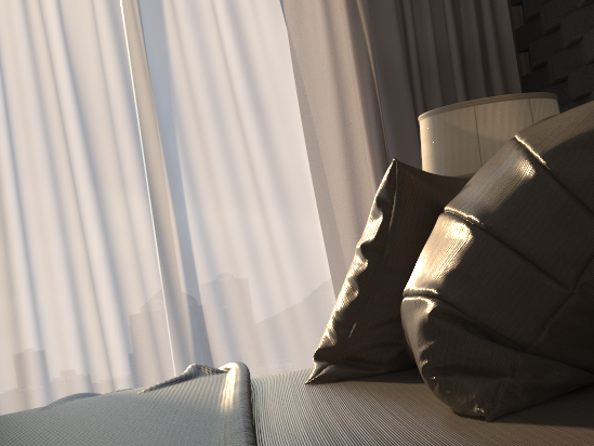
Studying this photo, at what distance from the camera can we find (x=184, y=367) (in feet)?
12.6

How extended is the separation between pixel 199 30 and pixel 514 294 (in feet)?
9.57

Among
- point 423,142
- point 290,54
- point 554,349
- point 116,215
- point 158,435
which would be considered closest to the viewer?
point 554,349

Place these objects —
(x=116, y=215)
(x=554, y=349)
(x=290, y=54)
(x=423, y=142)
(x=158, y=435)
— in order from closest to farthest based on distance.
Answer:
(x=554, y=349) → (x=158, y=435) → (x=423, y=142) → (x=116, y=215) → (x=290, y=54)

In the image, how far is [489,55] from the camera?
13.5 feet

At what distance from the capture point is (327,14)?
4.01m

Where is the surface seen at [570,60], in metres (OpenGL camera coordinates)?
(1.02, 0.61, -3.52)

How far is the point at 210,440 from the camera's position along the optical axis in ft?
3.87

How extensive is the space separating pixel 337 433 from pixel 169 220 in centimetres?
266

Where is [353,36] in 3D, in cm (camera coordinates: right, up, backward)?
(24, 78, -400)

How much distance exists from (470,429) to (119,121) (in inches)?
118

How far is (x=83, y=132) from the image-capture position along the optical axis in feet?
12.5

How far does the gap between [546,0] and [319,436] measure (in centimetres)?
292

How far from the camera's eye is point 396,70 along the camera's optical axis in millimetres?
4014

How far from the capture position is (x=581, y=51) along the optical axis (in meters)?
3.43

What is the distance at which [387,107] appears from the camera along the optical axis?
403 centimetres

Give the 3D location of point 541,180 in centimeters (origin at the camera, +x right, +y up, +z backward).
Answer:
(32, 6, -123)

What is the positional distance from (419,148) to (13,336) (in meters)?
1.78

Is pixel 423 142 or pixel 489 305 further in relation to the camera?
pixel 423 142

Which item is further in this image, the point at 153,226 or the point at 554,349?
the point at 153,226

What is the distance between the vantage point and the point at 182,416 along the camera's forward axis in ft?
4.72

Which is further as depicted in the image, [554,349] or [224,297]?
[224,297]

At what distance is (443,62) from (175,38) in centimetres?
115
